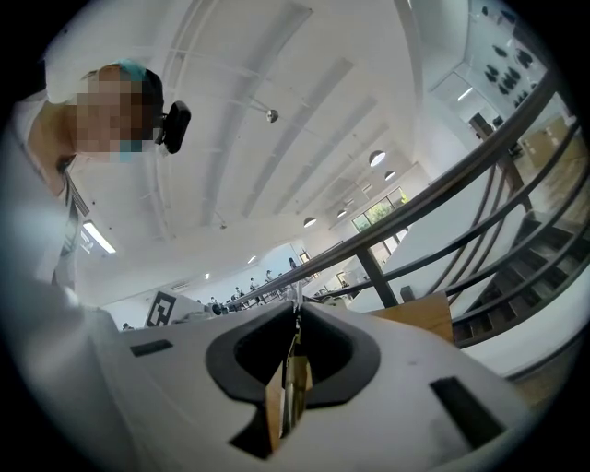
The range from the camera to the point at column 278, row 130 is 2.96 m.
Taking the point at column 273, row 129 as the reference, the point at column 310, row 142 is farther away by 0.86 m.
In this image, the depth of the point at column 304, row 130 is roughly 3.19 m.
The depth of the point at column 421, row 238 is 1.48 m.
